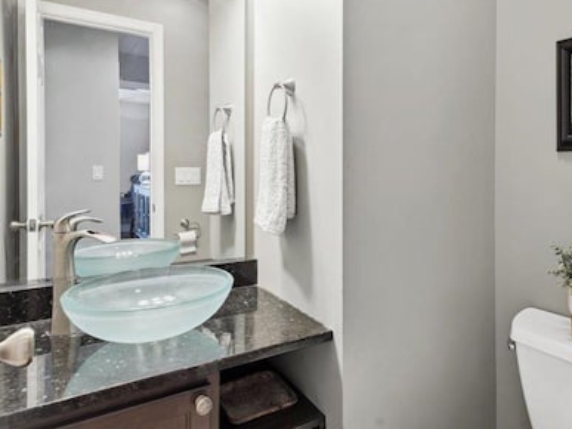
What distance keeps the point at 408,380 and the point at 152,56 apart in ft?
4.71

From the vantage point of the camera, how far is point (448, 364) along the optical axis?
4.71 feet

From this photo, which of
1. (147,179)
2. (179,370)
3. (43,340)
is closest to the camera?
(179,370)

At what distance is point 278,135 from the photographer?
1378mm

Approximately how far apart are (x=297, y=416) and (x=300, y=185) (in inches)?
29.5

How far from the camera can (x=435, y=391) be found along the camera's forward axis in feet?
4.65

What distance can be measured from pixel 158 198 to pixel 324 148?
0.69 m

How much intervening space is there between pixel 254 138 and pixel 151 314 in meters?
0.85

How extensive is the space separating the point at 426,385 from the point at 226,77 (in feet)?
4.45

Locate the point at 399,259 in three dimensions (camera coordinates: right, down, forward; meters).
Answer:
(0.37, 0.14, 1.30)

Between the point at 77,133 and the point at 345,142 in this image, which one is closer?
the point at 345,142

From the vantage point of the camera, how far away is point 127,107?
1.52 metres

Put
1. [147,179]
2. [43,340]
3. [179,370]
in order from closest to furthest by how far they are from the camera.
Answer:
1. [179,370]
2. [43,340]
3. [147,179]

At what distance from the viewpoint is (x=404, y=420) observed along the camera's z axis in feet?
4.50

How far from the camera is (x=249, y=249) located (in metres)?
1.75

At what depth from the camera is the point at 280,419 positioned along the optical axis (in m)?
1.41

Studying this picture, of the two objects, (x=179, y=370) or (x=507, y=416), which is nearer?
(x=179, y=370)

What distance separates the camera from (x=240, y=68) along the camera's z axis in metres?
1.67

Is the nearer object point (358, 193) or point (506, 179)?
point (358, 193)

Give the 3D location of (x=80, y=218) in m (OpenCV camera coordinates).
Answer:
(-0.65, 0.00, 1.45)

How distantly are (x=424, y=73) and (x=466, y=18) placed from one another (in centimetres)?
31

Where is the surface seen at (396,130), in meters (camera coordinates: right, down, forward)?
(0.36, -0.27, 1.26)

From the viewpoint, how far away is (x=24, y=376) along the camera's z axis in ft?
3.69
